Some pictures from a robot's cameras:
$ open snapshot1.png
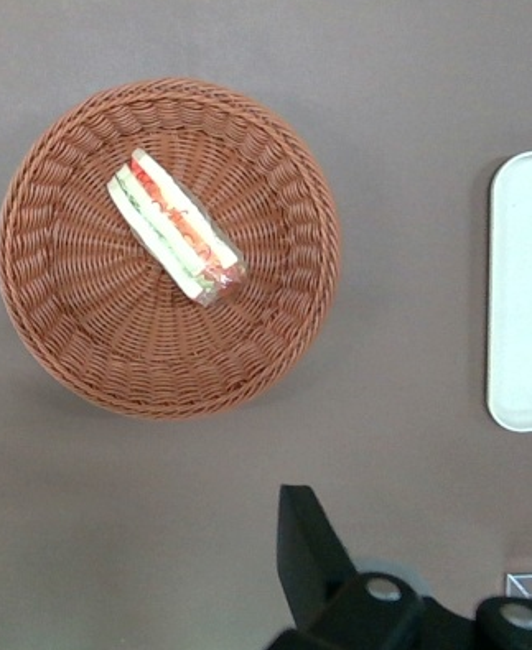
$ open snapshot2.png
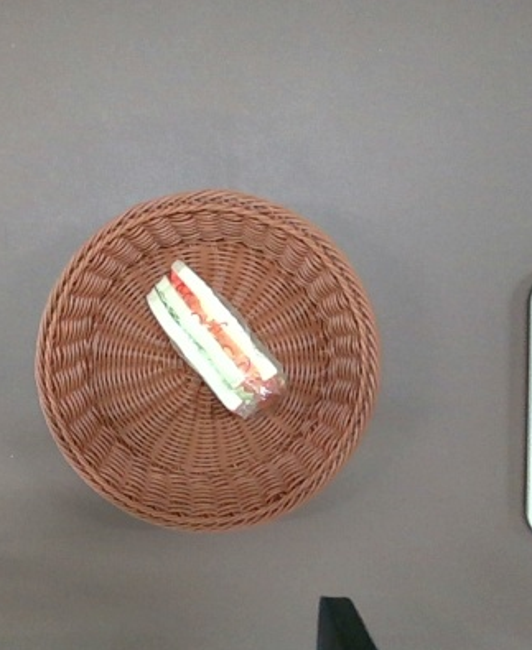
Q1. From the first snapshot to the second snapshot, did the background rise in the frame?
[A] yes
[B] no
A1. B

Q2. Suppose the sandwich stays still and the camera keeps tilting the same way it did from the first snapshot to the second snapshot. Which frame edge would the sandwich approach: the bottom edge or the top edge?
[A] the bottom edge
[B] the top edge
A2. A

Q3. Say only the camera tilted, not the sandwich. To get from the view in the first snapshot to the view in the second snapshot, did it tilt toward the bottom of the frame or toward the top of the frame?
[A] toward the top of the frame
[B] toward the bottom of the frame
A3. A

